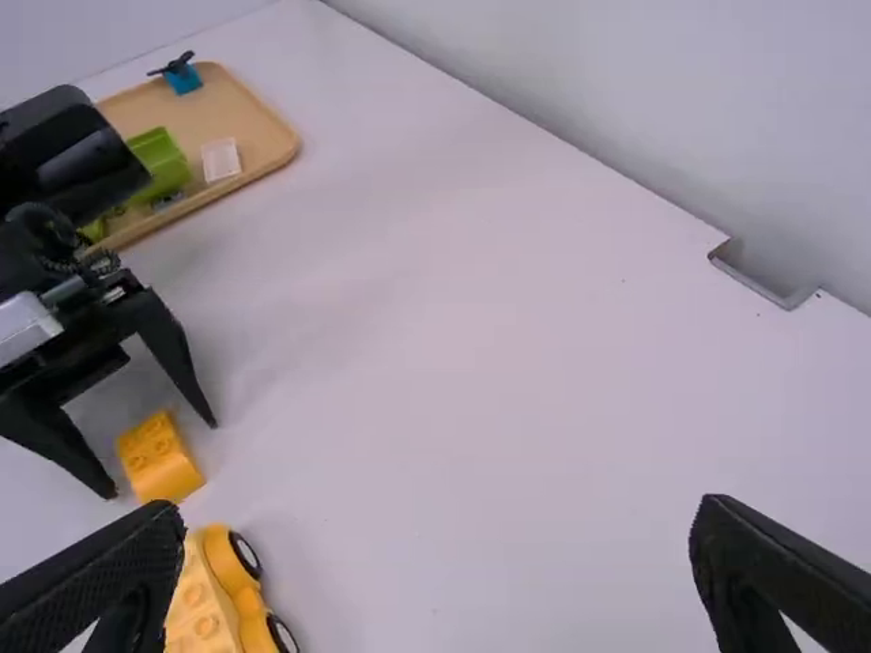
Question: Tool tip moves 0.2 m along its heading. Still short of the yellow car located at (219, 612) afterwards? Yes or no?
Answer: No

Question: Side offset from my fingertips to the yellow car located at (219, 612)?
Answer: Left 9.5 cm

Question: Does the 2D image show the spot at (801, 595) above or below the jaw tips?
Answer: Below

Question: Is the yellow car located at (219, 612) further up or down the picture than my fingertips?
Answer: Down

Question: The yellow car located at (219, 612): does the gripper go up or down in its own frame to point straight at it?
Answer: Down

